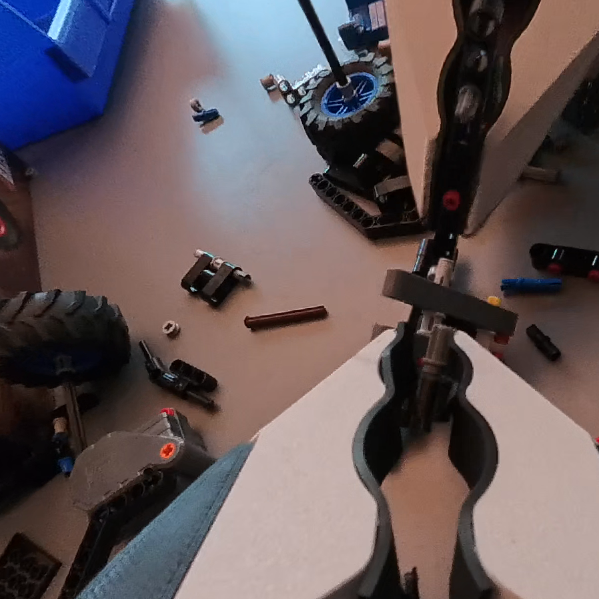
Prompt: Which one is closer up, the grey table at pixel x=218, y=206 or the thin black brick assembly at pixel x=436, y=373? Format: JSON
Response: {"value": "thin black brick assembly"}

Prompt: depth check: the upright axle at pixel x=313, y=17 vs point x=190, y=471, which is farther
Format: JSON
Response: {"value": "upright axle at pixel x=313, y=17"}

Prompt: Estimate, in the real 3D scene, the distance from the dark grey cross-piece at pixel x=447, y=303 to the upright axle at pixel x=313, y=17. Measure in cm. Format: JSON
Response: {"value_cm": 16.8}

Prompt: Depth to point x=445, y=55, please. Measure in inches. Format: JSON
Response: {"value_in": 6.2}

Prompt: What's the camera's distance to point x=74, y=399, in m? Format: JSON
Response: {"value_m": 0.265}

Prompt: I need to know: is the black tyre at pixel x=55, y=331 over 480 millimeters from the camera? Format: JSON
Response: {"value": false}

